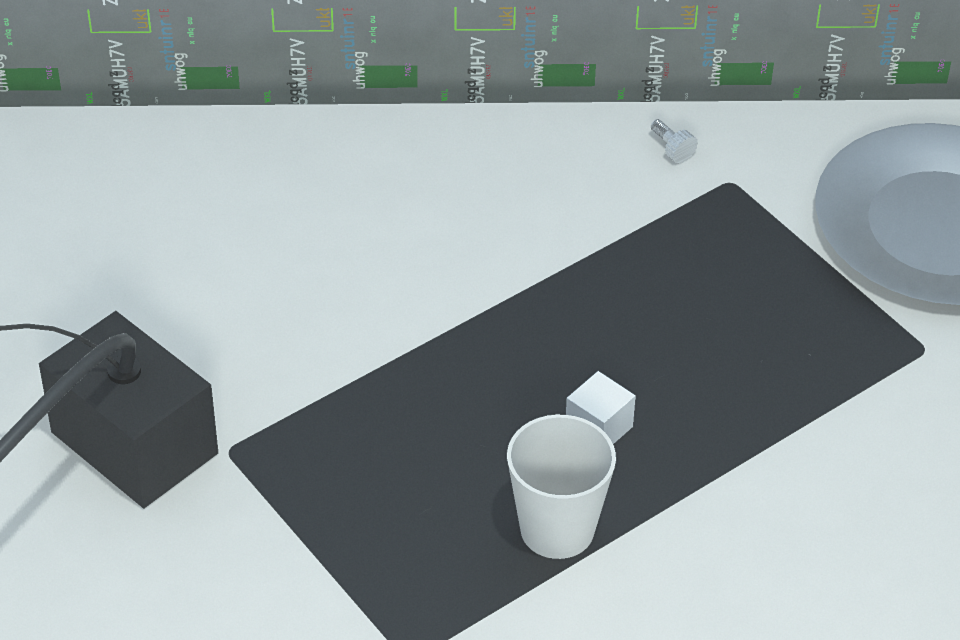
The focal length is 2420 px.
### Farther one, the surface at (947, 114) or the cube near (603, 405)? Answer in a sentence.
The surface at (947, 114) is the farther one.

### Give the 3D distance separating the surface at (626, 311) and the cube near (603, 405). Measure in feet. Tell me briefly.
About 0.5 feet apart.

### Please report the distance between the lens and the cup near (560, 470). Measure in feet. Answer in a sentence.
It's 6.2 feet away.

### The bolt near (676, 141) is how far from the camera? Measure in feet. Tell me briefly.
Roughly 7.1 feet.

